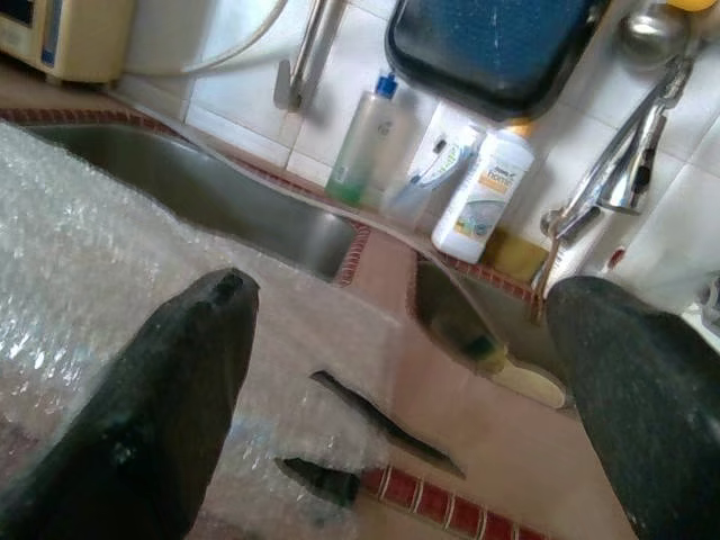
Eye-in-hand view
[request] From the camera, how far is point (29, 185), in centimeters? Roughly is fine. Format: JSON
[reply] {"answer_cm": 32}
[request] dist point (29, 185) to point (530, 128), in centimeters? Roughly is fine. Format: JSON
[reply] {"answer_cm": 62}
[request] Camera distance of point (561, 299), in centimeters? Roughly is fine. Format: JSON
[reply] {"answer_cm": 10}
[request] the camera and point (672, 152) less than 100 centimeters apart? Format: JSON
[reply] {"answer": true}
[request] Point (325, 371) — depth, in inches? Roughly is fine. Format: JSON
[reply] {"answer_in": 11}
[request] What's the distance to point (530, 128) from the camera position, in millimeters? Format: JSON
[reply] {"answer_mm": 667}
